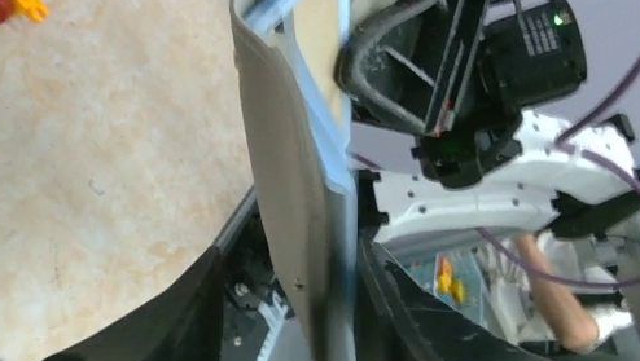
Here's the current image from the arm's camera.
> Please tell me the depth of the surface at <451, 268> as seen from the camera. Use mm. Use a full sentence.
The estimated depth of the surface at <451, 268> from the camera is 1141 mm.
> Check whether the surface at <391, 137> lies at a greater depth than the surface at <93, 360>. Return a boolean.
True
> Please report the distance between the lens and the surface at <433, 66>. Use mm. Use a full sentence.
The estimated depth of the surface at <433, 66> from the camera is 278 mm.
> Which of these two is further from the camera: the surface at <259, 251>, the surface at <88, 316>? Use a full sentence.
Of the surface at <259, 251> and the surface at <88, 316>, the more remote from the camera is the surface at <259, 251>.
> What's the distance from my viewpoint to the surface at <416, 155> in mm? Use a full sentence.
Judging by eye, the surface at <416, 155> is 431 mm from the camera.
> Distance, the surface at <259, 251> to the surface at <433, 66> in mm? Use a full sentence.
The Euclidean distance from the surface at <259, 251> to the surface at <433, 66> measures 381 mm.
